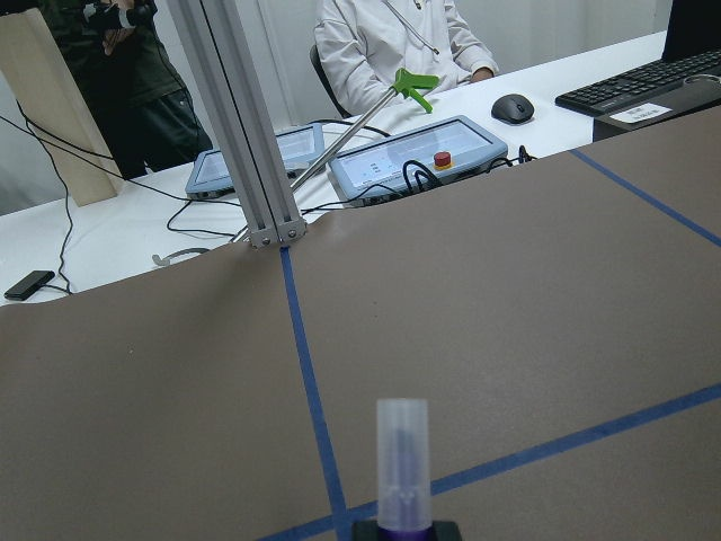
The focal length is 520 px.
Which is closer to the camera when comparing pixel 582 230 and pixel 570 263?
pixel 570 263

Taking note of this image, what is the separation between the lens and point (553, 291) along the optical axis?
0.475 m

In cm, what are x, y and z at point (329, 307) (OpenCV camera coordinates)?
(-3.1, 3.9, 52.4)

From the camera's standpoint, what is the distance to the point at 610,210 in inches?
22.12

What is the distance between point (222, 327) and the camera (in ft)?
1.746

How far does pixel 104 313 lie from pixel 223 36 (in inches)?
13.16

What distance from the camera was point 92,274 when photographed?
90.8cm

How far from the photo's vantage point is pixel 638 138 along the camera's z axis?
684mm

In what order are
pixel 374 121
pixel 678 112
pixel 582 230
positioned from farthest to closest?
pixel 374 121 > pixel 678 112 > pixel 582 230

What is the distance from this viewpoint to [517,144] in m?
0.992

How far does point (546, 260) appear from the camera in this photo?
51.2 cm

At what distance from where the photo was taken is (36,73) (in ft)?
3.391

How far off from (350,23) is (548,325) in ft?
4.506

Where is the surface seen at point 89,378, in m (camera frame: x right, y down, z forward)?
(-0.266, 0.108, 0.510)

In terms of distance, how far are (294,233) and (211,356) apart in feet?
0.650

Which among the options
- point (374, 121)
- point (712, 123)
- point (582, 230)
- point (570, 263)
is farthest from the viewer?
point (374, 121)

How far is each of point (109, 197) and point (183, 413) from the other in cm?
90.3

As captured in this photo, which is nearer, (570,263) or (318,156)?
(570,263)

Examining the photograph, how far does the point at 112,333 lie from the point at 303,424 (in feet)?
0.916

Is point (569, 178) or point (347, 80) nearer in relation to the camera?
point (569, 178)

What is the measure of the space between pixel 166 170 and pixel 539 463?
115.0 cm

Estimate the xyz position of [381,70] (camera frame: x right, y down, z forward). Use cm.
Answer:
(6.2, -60.1, 157.6)

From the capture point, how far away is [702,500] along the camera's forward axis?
30.1 cm
